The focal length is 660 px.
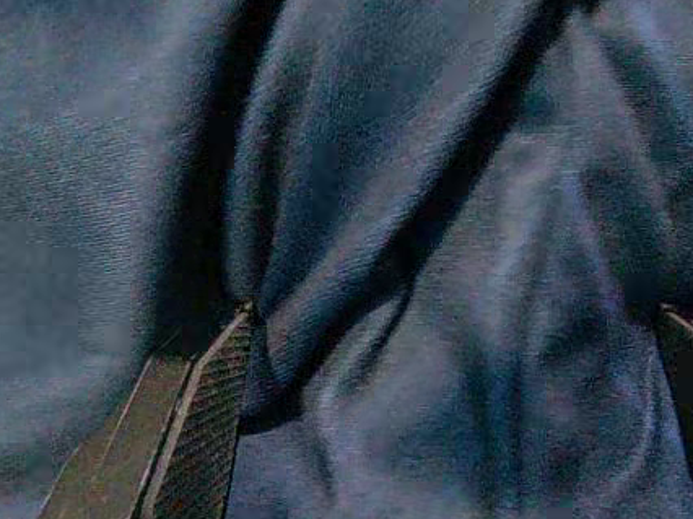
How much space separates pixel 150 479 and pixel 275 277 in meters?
0.043

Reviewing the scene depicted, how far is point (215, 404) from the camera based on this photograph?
0.091 meters

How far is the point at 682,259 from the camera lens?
0.338 feet

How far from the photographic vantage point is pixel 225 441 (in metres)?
0.101

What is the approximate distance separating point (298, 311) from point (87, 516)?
0.048 meters

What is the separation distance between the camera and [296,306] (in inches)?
4.30

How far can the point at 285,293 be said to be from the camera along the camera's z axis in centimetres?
11.0

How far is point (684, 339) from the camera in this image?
98 mm

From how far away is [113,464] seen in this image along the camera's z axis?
0.074 meters

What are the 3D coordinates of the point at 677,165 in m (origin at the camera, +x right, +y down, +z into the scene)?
(0.052, -0.015, 0.100)

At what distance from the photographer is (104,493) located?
0.232 feet

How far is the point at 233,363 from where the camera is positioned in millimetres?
94

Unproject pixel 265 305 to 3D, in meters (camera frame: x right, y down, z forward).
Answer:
(-0.013, 0.007, 0.111)

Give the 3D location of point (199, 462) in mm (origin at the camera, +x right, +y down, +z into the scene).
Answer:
(-18, 25, 82)
